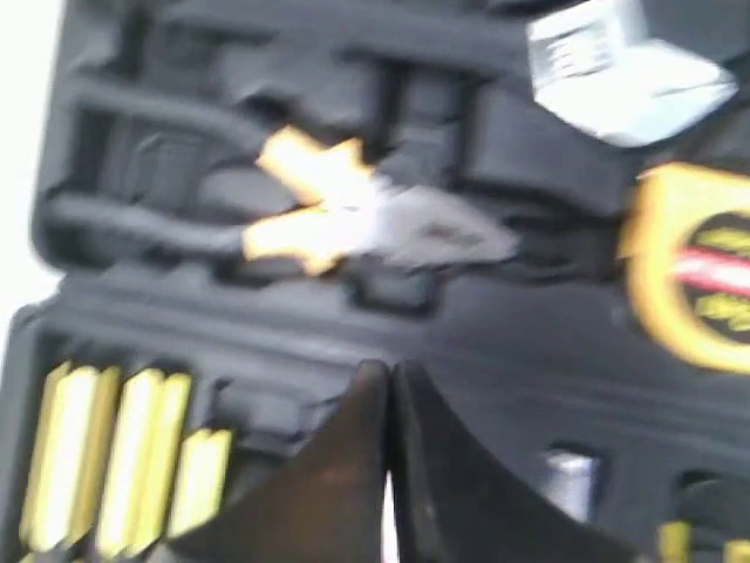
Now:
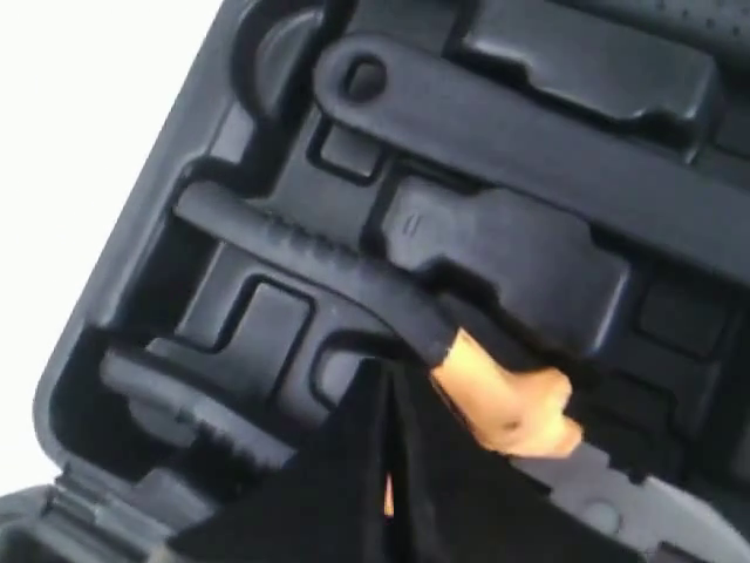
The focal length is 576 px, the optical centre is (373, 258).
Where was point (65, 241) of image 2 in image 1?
[24, 154]
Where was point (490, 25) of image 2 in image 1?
out of view
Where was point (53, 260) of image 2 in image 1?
[19, 170]
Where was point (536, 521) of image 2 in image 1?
on the gripper
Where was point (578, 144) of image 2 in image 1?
out of view
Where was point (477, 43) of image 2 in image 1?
out of view
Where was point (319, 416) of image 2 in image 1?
[225, 216]
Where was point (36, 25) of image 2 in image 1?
out of view
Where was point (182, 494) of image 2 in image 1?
[144, 271]
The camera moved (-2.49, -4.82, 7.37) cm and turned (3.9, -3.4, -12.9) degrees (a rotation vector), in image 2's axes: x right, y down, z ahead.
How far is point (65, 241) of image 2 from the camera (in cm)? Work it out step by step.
In image 1: (24, 154)
Lens distortion: small
Without the rotation = (24, 154) rotated by (-3.9, 3.4, 12.9) degrees = (99, 129)
Disparity in y = 129 − 241 = -112 px
Pixels from centre = 129 − 258 = -129 px
Depth = (focal length × move down − pixels from centre × move ahead) / disparity = (576 × (-4.82) − (-129) × 7.37) / (-112) = (-2776.32 − (-950.73)) / (-112) = -1825.59 / (-112) = 16.3 cm
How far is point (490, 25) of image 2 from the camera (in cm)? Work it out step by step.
In image 1: out of view, so can't triangulate
Depth ≈ 12.8 cm
